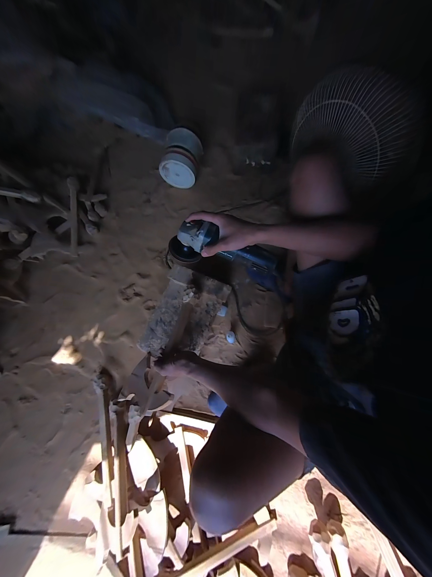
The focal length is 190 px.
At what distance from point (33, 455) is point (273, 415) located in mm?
933

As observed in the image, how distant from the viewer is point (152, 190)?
3.205ft

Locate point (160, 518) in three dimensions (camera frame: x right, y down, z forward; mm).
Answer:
(-159, 660, 542)

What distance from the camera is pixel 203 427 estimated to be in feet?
2.183

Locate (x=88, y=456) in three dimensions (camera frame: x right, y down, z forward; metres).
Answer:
(-0.454, 0.596, 0.672)

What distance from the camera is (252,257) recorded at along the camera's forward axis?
1.513 ft

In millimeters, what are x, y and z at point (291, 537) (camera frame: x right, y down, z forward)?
(234, 770, 585)

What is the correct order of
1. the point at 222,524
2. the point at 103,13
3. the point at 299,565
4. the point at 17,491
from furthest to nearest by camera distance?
1. the point at 103,13
2. the point at 17,491
3. the point at 299,565
4. the point at 222,524

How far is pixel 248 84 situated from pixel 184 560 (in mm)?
2073

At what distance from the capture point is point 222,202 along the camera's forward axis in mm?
973

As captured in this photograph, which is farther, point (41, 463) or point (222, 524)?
point (41, 463)

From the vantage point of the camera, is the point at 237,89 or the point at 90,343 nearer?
the point at 90,343

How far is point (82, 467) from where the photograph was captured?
0.661 meters

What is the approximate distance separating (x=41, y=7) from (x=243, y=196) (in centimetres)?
109.9

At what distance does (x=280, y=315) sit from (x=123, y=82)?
1.294m

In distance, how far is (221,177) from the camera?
40.10 inches

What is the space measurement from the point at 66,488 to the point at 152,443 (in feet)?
1.040

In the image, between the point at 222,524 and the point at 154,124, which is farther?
the point at 154,124

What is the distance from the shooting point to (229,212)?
0.967 metres

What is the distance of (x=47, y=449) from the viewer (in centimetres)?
68.2

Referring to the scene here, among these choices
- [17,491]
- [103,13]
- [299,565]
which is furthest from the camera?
[103,13]

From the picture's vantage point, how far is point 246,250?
0.458 m

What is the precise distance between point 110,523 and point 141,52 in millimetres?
2109
